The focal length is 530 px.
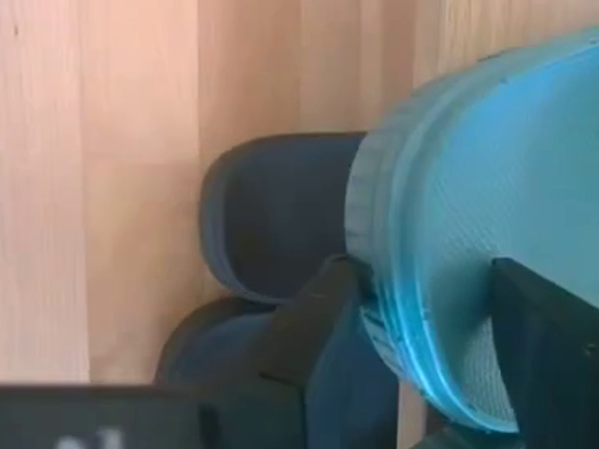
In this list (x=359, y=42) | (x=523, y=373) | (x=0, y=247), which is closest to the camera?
(x=523, y=373)

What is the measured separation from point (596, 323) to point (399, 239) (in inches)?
1.54

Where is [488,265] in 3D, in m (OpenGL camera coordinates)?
(0.041, -0.009, -0.110)

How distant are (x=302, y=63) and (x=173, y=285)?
4.77 inches

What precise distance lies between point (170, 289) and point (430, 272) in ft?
0.559

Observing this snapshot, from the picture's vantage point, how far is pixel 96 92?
0.228 metres

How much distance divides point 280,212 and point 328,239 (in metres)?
0.026

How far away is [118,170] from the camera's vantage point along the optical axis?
23.5 cm

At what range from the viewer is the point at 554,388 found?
7.2cm

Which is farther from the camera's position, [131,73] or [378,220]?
[131,73]

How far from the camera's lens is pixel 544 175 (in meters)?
0.119

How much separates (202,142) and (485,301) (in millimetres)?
169

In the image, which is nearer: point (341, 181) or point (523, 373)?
point (523, 373)

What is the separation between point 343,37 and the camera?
263 mm

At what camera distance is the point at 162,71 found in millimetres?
236

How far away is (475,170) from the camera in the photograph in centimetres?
10.8

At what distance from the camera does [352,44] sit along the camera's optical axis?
26.5cm

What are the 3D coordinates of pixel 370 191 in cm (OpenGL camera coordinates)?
(1.5, 0.7, -10.7)

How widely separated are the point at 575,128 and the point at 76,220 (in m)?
0.195

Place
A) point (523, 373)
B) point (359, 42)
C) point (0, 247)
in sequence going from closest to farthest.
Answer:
point (523, 373) < point (0, 247) < point (359, 42)

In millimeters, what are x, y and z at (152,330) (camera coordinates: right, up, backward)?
(-65, -47, -248)

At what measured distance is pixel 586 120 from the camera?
124 millimetres

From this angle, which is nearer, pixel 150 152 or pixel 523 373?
pixel 523 373
